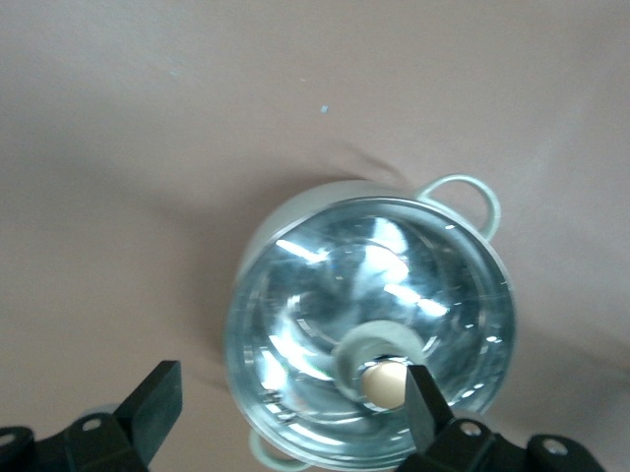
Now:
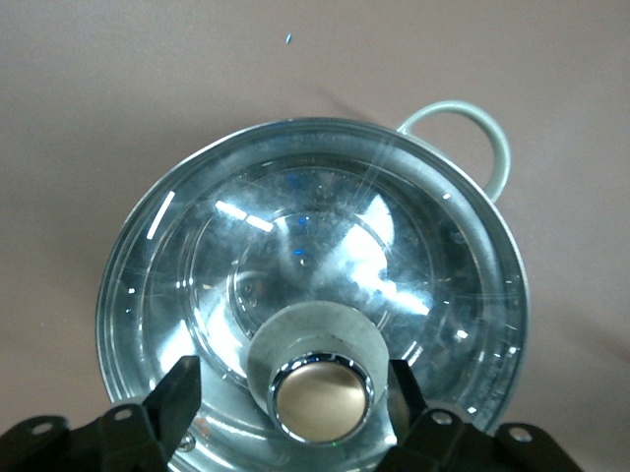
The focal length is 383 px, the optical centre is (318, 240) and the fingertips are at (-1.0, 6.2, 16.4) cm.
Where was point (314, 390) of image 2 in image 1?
[384, 378]
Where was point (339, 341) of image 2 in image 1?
[393, 346]
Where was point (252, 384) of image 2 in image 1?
[339, 378]
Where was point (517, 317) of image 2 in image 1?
[508, 312]
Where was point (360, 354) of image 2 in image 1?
[407, 353]
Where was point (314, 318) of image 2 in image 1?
[376, 332]
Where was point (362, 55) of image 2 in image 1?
[382, 118]
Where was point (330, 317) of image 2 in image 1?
[386, 331]
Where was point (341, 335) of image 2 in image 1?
[394, 342]
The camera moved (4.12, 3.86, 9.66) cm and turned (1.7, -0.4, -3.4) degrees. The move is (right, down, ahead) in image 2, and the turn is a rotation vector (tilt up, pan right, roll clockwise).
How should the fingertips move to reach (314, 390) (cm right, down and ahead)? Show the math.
Match in image 1: (384, 378)
Lens distortion: small
With the camera's turn undone = (384, 378) rotated by (-1.7, 0.4, 3.4) degrees = (379, 395)
Shift in x = 379 − 314 = 65 px
Pixels from centre = 379 − 318 = 61 px
Depth = (focal length × move right − pixels from centre × move ahead) ÷ shift = (383 × 4.12 − 61 × 9.66) ÷ 65 = (1577.96 − 589.26) ÷ 65 = 988.7 ÷ 65 = 15.2 cm
Right of the camera = (x − centre x) × depth ÷ focal length = (314 − 318) × 15.2 ÷ 383 = -0.2 cm
Down from the camera = (y − centre y) × depth ÷ focal length = (390 − 240) × 15.2 ÷ 383 = 6.0 cm
Offset = (right, down, depth) − fingertips = (-0.2, 6.0, 15.2) − (-1.0, 6.2, 16.4) = (0.8, -0.2, -1.2) cm
Is that point where the fingertips would close? yes
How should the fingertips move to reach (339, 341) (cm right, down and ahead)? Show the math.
Match in image 1: (393, 346)
Lens distortion: small
With the camera's turn undone = (393, 346) rotated by (-1.7, 0.4, 3.4) degrees = (390, 363)
Shift in x = 390 − 339 = 51 px
Pixels from centre = 390 − 318 = 72 px
Depth = (focal length × move right − pixels from centre × move ahead) ÷ shift = (383 × 4.12 − 72 × 9.66) ÷ 51 = (1577.96 − 695.52) ÷ 51 = 882.44 ÷ 51 = 17.3 cm
Right of the camera = (x − centre x) × depth ÷ focal length = (339 − 318) × 17.3 ÷ 383 = 0.9 cm
Down from the camera = (y − centre y) × depth ÷ focal length = (341 − 240) × 17.3 ÷ 383 = 4.6 cm
Offset = (right, down, depth) − fingertips = (0.9, 4.6, 17.3) − (-1.0, 6.2, 16.4) = (1.9, -1.6, 0.9) cm
Is that point where the fingertips would close? maybe
